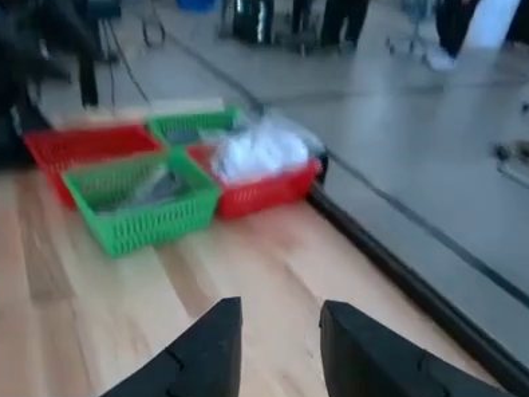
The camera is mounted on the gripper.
Question: How far off are the gripper fingertips from the tray at (134, 217)? Measure in cm. Round it. Don't use digits.
Answer: Thirty-six centimetres.

